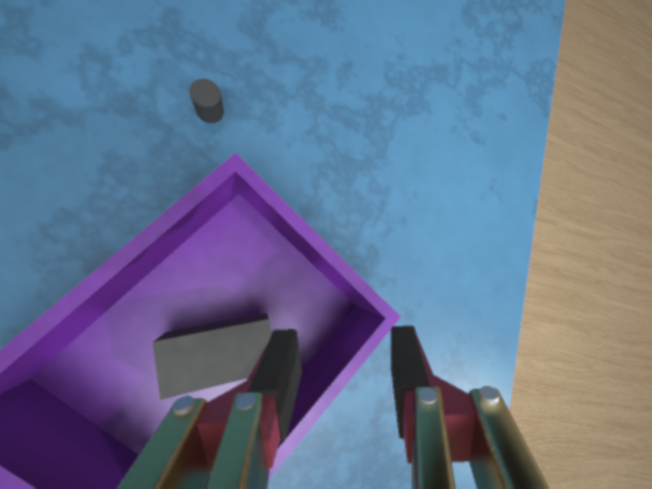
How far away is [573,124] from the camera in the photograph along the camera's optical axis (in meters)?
1.471

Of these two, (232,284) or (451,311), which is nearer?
(232,284)

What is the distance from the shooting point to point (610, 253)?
4.853 feet

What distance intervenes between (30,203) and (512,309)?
12.64 inches

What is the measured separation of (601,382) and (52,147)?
79.04 inches

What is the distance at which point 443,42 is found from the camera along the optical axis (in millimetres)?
259

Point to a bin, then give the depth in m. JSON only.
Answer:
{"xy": [112, 357], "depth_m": 0.199}

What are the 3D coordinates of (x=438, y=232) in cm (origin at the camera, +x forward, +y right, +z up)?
(24.8, 8.6, 0.9)

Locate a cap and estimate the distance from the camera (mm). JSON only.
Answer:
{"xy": [207, 101], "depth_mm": 196}

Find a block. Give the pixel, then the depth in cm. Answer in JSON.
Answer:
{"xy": [209, 355], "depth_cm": 18.4}

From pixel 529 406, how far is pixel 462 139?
1.523m

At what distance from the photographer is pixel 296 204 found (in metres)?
0.227

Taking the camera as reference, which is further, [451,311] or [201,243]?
[451,311]

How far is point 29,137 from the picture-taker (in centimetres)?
20.0

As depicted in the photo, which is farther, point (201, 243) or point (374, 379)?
point (374, 379)

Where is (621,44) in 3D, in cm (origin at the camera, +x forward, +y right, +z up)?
(157.3, 154.3, 105.1)

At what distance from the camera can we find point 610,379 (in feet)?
4.714

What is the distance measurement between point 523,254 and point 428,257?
0.091 m

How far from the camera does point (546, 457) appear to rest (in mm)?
1337

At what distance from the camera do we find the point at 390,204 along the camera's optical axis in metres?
0.241
